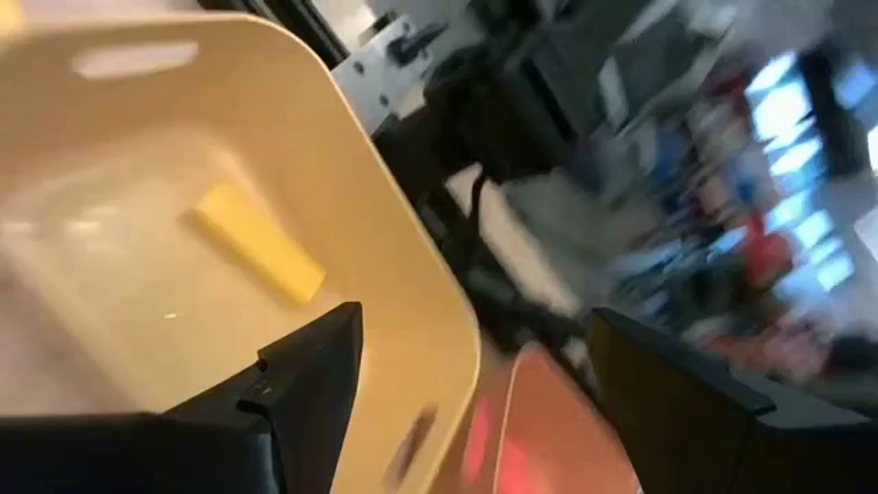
| end effector to the yellow block axial | 0.124 m |
| L/R offset to the yellow block | 0.108 m left |
